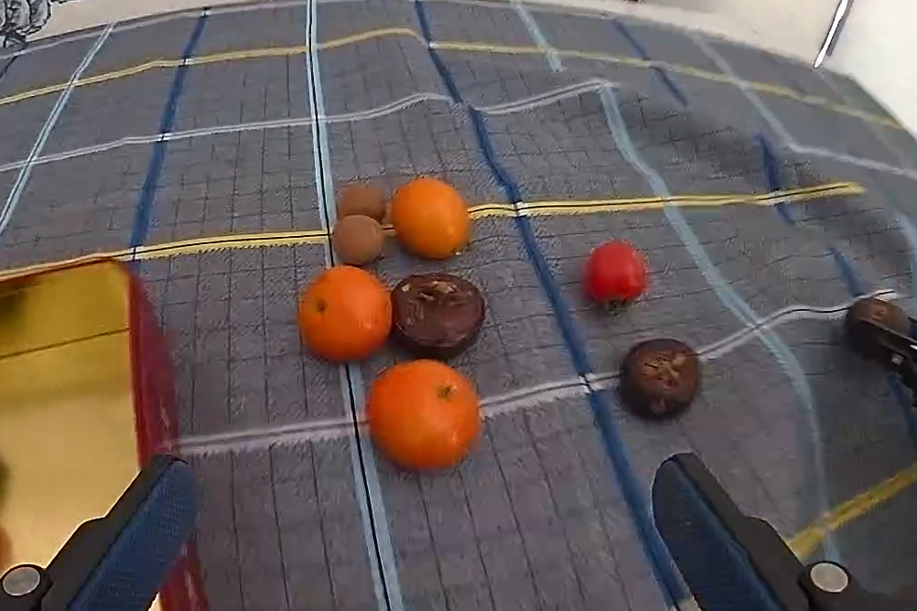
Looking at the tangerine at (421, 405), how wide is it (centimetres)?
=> 4.0 cm
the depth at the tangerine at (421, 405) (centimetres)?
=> 19.5 cm
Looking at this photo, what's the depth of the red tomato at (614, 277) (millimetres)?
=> 258 mm
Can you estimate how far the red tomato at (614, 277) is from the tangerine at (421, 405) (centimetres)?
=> 12.0 cm
